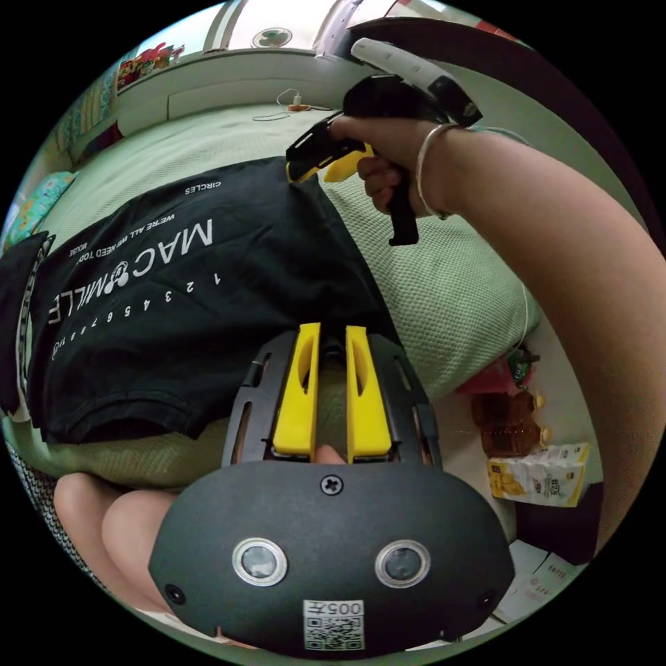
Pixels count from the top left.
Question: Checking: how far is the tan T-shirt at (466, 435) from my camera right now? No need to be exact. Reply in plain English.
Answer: I don't see the tan T-shirt anywhere in the frame.

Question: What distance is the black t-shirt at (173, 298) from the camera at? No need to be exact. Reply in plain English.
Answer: The photo places the black t-shirt at (173, 298) at a depth of 154 mm.

